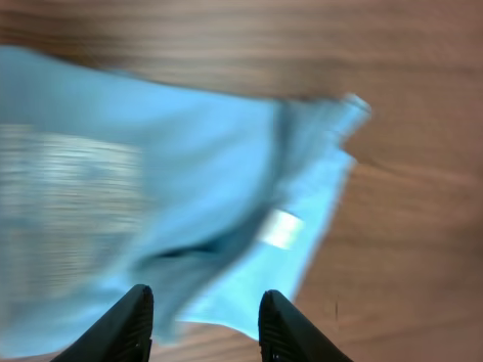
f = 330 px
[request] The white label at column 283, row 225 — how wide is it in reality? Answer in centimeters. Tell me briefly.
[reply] The true width of the white label at column 283, row 225 is 2.9 centimeters.
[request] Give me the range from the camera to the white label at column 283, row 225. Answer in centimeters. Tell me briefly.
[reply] The white label at column 283, row 225 has a depth from the camera of 26.1 centimeters.
